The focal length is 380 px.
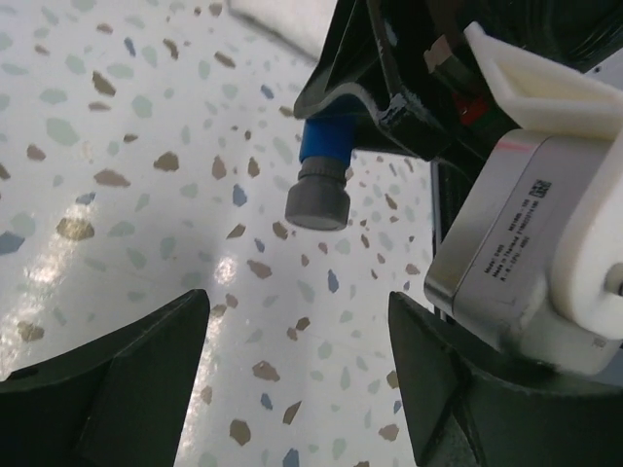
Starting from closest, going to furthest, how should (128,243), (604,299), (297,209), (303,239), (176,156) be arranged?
(604,299) < (297,209) < (128,243) < (176,156) < (303,239)

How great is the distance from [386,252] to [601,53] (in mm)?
268

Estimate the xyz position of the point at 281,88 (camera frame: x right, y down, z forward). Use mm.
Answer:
(-35, -145, 369)

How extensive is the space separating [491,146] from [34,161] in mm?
245

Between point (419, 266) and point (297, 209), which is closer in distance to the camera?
point (297, 209)

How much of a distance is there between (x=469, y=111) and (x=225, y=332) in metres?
0.204

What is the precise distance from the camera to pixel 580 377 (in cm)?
6.9

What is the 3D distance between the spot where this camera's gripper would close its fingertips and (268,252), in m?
0.146

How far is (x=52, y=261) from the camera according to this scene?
8.18 inches

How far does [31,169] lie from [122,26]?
0.471 ft

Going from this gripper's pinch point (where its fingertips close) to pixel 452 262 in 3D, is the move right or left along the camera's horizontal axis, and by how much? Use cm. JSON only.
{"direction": "right", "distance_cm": 3.9}

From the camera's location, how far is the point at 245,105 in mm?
334

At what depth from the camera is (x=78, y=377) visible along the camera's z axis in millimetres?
69

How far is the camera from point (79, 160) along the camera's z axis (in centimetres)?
23.6

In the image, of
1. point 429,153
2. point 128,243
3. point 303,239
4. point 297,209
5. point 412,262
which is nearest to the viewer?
point 429,153

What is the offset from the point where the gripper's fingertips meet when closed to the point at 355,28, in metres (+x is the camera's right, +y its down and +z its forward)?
(0.024, -0.108, 0.004)

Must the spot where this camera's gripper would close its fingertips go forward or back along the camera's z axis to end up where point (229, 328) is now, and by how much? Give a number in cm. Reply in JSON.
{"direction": "forward", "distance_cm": 10.3}

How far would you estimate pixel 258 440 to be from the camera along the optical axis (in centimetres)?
23.5

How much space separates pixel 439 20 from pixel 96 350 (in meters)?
0.117

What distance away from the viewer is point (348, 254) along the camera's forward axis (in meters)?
0.338

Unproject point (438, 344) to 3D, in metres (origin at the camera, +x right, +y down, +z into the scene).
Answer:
(0.029, 0.026, 0.091)

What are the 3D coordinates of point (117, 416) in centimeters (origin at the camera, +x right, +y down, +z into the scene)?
(-4.2, 3.8, 8.0)

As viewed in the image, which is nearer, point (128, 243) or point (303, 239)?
point (128, 243)

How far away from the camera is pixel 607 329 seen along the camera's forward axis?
6.5cm

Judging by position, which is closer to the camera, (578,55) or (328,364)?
(578,55)

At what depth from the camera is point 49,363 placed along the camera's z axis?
79 millimetres
